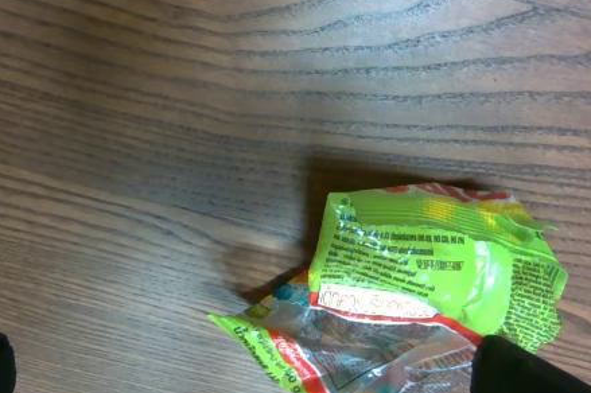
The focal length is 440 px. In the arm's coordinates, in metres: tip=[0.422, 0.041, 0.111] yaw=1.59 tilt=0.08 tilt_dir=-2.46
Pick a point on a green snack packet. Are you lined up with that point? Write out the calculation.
Green snack packet: pixel (424, 296)
Going straight down, the gripper lands at: (249, 178)
Offset right in the picture ≈ 0.070 m
Offset up in the picture ≈ -0.028 m
Picture right, in the arm's axes = (cos(yaw), sin(yaw)) = (cos(1.59), sin(1.59)) = (-0.019, 1.000)
Picture up, in the arm's axes = (-sin(yaw), cos(yaw)) = (-1.000, -0.019)
Move = offset right × picture right + offset up × picture up = 0.070 × (-0.019, 1.000) + (-0.028) × (-1.000, -0.019) = (0.027, 0.071) m
Goal = tip + move = (0.422, 0.041) + (0.027, 0.071) = (0.449, 0.112) m
Length of the move = √(0.027² + 0.071²) = 0.076 m
Lined up (within 0.02 m)? 0.076 ≥ 0.02, so no
